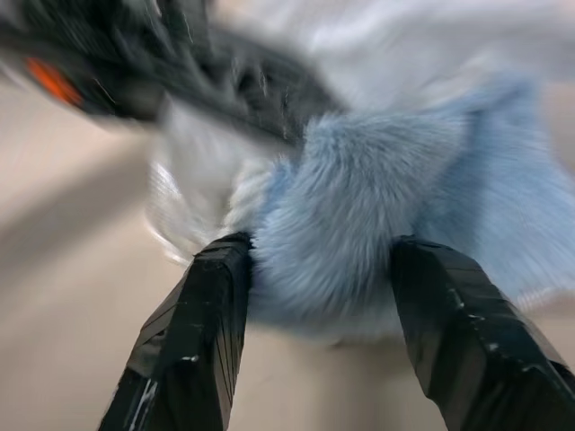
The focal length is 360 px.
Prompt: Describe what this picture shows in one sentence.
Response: Two black gripper fingers are around a fuzzy light blue cloth on a pale beige surface, with clear crinkly plastic and a black object with an orange part behind it.

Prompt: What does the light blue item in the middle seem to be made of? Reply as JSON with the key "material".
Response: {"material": "fuzzy fabric"}

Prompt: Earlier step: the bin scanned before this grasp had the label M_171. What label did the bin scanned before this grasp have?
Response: M_171

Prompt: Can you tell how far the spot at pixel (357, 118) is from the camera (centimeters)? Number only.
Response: 8.1

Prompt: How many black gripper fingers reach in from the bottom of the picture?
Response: Two fingers

